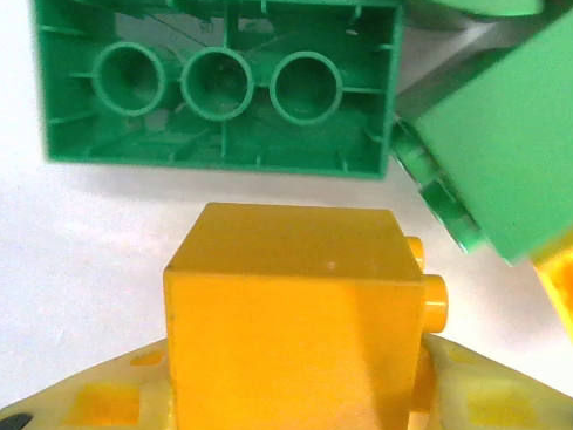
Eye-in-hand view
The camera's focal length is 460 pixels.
Question: Is the green brick at [217, 79] less than 55 millimetres out from the lens?
Options: Yes | No
Answer: No

Question: I'd like the distance from the camera to the spot at pixel [557, 75].
Options: 108 millimetres | 71 millimetres
Answer: 71 millimetres

Question: Say the depth of the spot at pixel [343, 354].
Options: 69 millimetres | 111 millimetres | 43 millimetres
Answer: 69 millimetres

Question: Guess how far the spot at pixel [350, 43] is from the lens.
Options: 28 millimetres | 96 millimetres | 64 millimetres | 42 millimetres
Answer: 96 millimetres

Question: What distance is the spot at pixel [249, 188] from the camera at?
Options: 111 millimetres | 211 millimetres
Answer: 111 millimetres

